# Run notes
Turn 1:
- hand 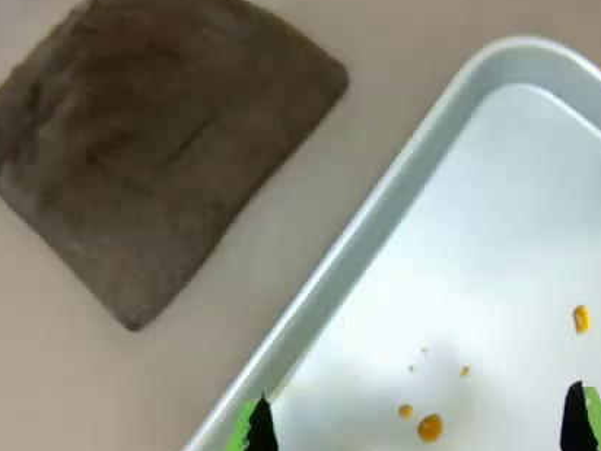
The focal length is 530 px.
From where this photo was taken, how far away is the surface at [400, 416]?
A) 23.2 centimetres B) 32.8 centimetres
A
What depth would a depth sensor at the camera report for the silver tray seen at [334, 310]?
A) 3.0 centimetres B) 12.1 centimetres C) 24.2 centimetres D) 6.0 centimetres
C
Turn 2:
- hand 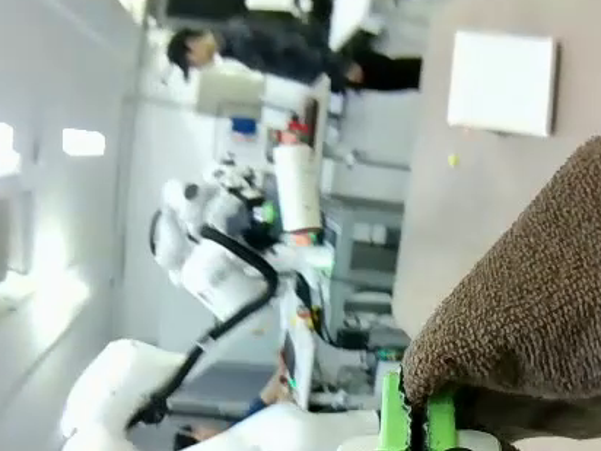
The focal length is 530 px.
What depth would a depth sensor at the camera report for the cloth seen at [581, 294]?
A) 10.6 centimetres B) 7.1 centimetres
A
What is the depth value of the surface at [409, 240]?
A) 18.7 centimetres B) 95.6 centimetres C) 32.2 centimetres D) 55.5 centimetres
B
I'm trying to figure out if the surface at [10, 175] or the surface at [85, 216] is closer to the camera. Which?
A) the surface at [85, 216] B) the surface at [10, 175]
B
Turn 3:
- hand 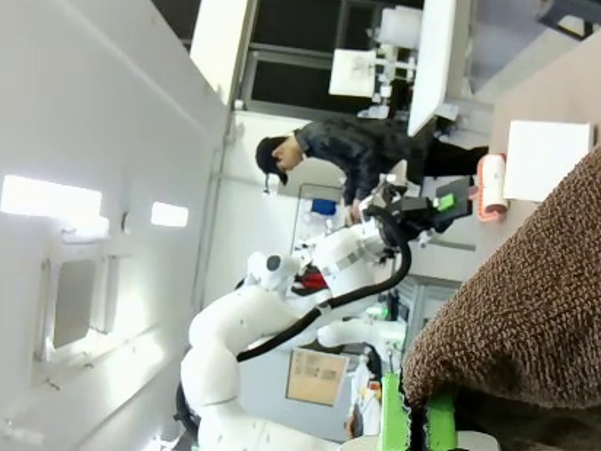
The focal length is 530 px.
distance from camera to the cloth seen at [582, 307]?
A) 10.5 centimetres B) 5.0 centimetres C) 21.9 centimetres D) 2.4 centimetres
A
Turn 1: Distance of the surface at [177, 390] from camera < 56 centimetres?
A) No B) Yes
B
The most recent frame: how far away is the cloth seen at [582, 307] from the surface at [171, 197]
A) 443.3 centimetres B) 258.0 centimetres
A
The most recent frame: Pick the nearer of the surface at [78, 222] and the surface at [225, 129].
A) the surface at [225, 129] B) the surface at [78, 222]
B
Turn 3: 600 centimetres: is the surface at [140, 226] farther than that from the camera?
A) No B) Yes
A
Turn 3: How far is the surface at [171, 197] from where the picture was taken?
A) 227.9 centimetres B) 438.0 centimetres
B
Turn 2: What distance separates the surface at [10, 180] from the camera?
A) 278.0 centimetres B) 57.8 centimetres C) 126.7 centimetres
A
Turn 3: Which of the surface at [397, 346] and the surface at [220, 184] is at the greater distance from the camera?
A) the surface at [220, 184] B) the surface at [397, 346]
A
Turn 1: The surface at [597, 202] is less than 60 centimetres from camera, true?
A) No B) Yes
B
